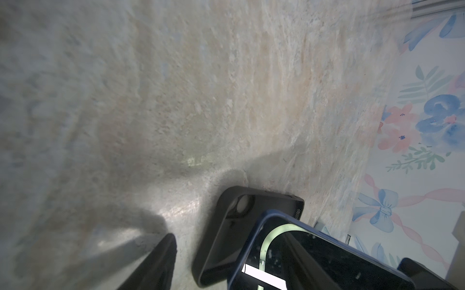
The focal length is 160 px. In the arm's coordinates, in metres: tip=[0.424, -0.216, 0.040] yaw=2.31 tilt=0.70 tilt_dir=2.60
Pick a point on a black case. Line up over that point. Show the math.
Black case: pixel (231, 225)
Where the gripper would land: (202, 217)
Gap right in the image ≈ 0.025 m
Gap up in the image ≈ -0.017 m
Image right, in the arm's axes = (cos(yaw), sin(yaw)) = (cos(2.31), sin(2.31)) = (-0.674, 0.739)
Image up, in the arm's axes = (-sin(yaw), cos(yaw)) = (-0.739, -0.674)
Move = gap right * image right + gap up * image up = 0.025 * (-0.674, 0.739) + (-0.017) * (-0.739, -0.674) = (-0.004, 0.030) m
Goal = tip + move = (0.424, -0.216) + (-0.004, 0.030) = (0.420, -0.186) m
Length of the move = sqrt((-0.004)^2 + 0.030^2) = 0.030 m
Lined up before moving (within 0.02 m)? 0.030 >= 0.02, so no
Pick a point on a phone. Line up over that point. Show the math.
Phone: pixel (289, 257)
Where the gripper would land: (202, 217)
Gap right in the image ≈ 0.016 m
Gap up in the image ≈ 0.004 m
Image right, in the arm's axes = (cos(yaw), sin(yaw)) = (cos(2.31), sin(2.31)) = (-0.674, 0.739)
Image up, in the arm's axes = (-sin(yaw), cos(yaw)) = (-0.739, -0.674)
Move = gap right * image right + gap up * image up = 0.016 * (-0.674, 0.739) + 0.004 * (-0.739, -0.674) = (-0.014, 0.009) m
Goal = tip + move = (0.424, -0.216) + (-0.014, 0.009) = (0.410, -0.207) m
Length of the move = sqrt((-0.014)^2 + 0.009^2) = 0.017 m
Lined up before moving (within 0.02 m)? 0.017 < 0.02, so yes
